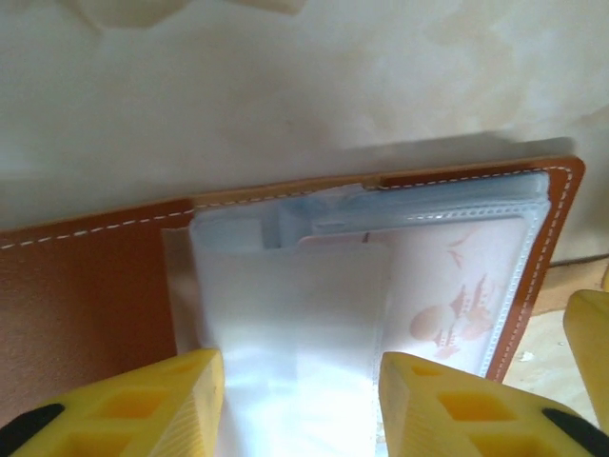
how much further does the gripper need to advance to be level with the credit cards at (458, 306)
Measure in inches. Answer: Roughly 0.8 in ahead of the tips.
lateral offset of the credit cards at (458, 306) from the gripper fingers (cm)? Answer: 4.6 cm right, roughly.
